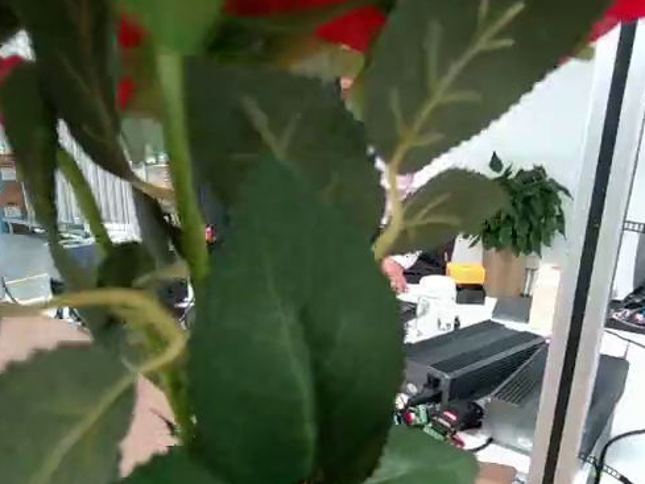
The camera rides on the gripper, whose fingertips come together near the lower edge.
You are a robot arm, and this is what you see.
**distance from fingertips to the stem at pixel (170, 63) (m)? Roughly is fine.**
0.12 m.

